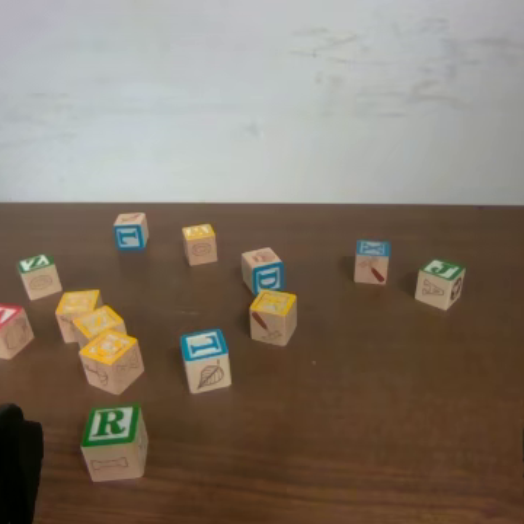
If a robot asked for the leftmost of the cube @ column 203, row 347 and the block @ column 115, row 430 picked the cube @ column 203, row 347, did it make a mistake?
yes
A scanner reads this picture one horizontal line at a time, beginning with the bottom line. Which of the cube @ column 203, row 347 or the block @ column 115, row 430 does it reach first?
the block
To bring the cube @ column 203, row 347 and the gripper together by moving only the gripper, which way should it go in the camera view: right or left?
left
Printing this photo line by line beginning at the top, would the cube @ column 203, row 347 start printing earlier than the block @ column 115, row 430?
yes
